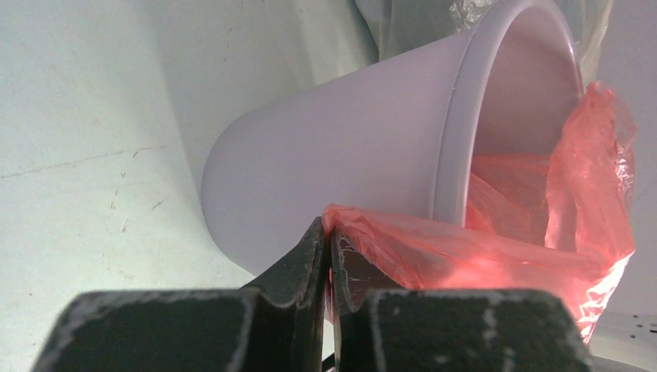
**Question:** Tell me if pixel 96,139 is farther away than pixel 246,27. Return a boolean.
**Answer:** false

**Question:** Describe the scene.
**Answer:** A dark two-fingered gripper is pinching a translucent red plastic bag at the mouth of a pale greyish-purple bin. The bin appears tilted in the view, beside a light, scuffed surface. Some clear plastic is visible behind it near the top.

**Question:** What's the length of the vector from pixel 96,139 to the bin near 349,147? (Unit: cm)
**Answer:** 21.3 cm

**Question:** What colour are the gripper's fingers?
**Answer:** Black or very dark grey.

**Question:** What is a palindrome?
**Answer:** A palindrome is a word or phrase that reads the same forwards and backwards, such as "level".

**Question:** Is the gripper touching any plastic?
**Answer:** Yes, the gripper's fingers are holding the edge of a thin plastic bag.

